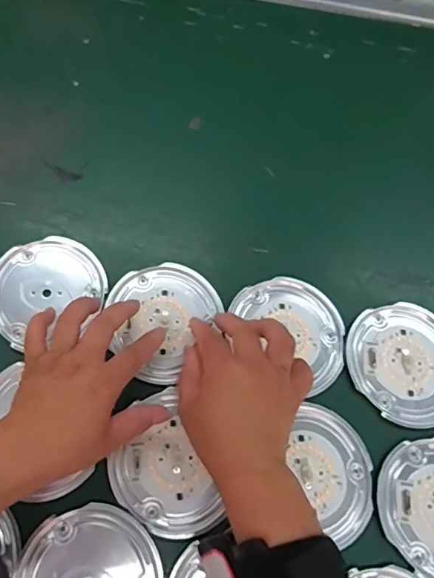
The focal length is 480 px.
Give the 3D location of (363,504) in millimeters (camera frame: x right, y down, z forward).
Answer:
(110, 166, 418)

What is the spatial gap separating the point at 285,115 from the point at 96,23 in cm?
25.0

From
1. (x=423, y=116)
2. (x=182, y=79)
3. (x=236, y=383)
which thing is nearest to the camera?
(x=236, y=383)

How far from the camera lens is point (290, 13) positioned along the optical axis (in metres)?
0.574

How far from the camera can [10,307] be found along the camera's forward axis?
41.0 centimetres

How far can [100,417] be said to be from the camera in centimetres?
33.1

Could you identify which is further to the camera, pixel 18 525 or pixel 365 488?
pixel 365 488

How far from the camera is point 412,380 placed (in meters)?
0.458

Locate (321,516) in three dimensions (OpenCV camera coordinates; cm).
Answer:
(7.6, 17.4, 41.1)

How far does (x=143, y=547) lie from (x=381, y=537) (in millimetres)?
185

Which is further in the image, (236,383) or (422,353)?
(422,353)

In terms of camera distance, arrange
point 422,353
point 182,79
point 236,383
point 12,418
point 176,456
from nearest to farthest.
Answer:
point 12,418 < point 236,383 < point 176,456 < point 422,353 < point 182,79

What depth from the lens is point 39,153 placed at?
46.3cm

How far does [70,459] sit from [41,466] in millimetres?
19

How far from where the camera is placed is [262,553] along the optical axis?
29.4 centimetres

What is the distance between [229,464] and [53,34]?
48.5 centimetres

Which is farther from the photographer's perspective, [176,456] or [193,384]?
[176,456]

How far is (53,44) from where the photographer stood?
50.3 centimetres

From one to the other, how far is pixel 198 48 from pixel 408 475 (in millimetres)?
479

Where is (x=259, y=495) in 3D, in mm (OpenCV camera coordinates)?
(22, 122, 311)

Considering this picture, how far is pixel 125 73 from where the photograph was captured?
508mm

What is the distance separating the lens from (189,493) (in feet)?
1.299

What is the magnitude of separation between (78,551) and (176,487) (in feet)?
0.280
